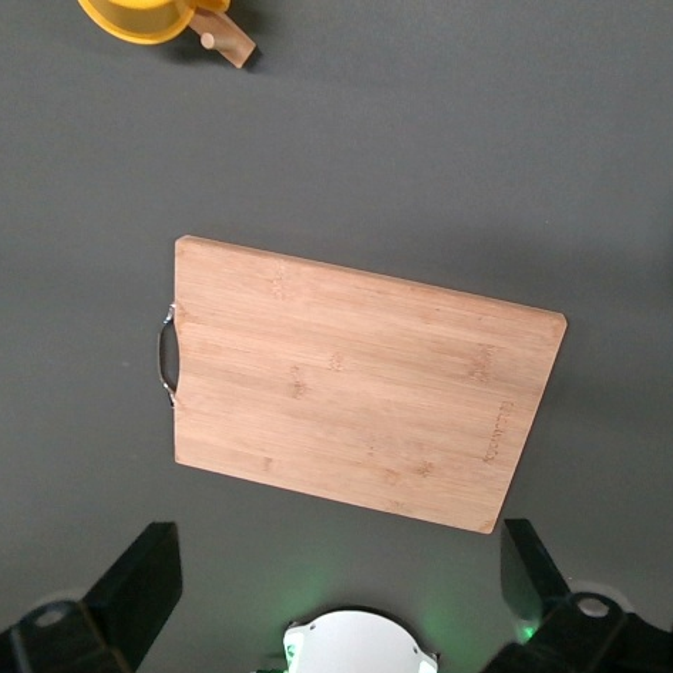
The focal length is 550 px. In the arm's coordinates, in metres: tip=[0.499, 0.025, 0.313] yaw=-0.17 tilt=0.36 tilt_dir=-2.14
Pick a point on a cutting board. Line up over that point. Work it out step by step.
Cutting board: pixel (346, 384)
Going straight down, the gripper lands at: (419, 266)
Offset right in the picture ≈ -0.064 m
Offset up in the picture ≈ -0.107 m
Picture right, in the arm's axes = (cos(yaw), sin(yaw)) = (cos(-0.17), sin(-0.17)) = (0.986, -0.169)
Picture up, in the arm's axes = (-sin(yaw), cos(yaw)) = (0.169, 0.986)
Move = offset right × picture right + offset up × picture up = -0.064 × (0.986, -0.169) + (-0.107) × (0.169, 0.986) = (-0.081, -0.095) m
Goal = tip + move = (0.499, 0.025) + (-0.081, -0.095) = (0.418, -0.070) m
Length of the move = √((-0.081)² + (-0.095)²) = 0.125 m
Lined up before moving (within 0.02 m)? 0.125 ≥ 0.02, so no
